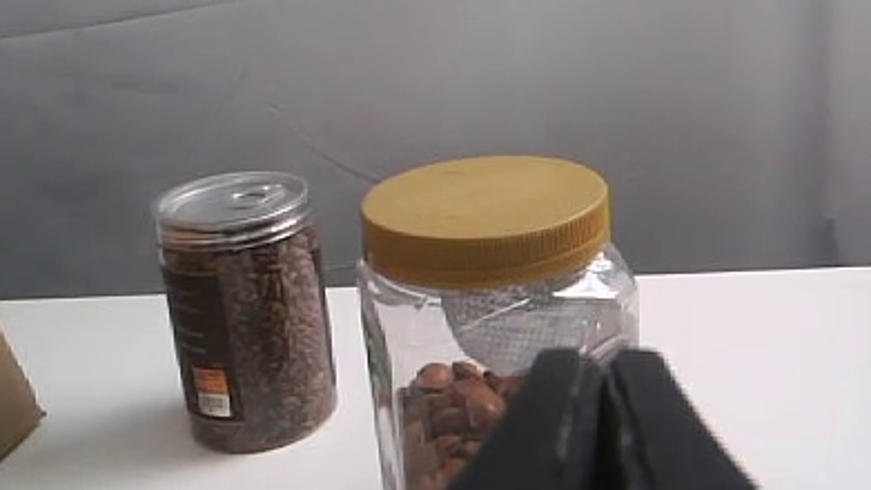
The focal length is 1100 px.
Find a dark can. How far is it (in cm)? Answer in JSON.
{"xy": [241, 261], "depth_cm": 51.1}
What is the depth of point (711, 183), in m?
0.965
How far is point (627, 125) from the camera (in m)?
0.949
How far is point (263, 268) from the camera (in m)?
0.517
